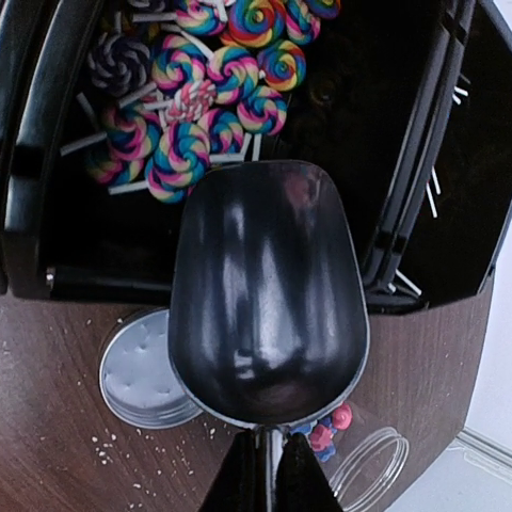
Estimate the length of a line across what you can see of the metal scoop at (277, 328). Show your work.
Actual size ≈ 5.8 cm
Edge pixels: (169, 348), (366, 313)
Size in the image = √((366 − 169)² + (348 − 313)²) = 200 px
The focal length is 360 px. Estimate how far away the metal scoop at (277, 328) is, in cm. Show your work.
Distance from the camera = focal length × actual size / size in the image = 360 × 5.8 / 200 = 10.4 cm
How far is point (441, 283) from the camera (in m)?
0.222
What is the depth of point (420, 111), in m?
0.112
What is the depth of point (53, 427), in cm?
18.2
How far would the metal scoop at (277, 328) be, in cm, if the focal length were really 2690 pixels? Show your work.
Distance from the camera = focal length × actual size / size in the image = 2690 × 5.8 / 200 = 78.0 cm
